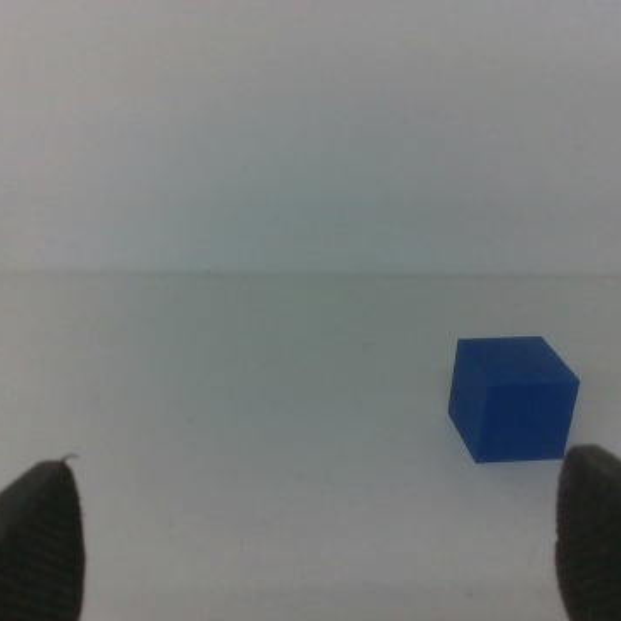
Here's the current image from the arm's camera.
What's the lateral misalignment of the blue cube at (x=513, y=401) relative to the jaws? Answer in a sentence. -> With respect to the gripper tips, the lateral displacement of the blue cube at (x=513, y=401) is 0.113m to the right.
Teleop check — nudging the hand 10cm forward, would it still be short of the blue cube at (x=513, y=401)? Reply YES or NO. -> YES
